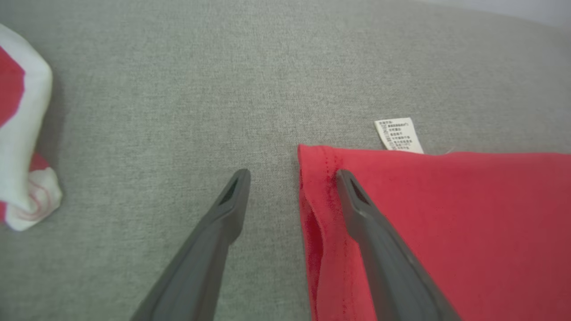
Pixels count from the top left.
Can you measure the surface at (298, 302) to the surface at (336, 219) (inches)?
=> About 1.6 in apart.
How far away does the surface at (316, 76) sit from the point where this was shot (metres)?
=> The surface at (316, 76) sits about 0.141 m away.
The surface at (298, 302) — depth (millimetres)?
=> 93 mm.
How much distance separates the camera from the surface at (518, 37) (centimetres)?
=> 23.0 cm or so.
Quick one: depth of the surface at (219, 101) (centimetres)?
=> 12.1 cm or so.
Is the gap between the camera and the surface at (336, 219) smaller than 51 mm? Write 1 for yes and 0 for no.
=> 0
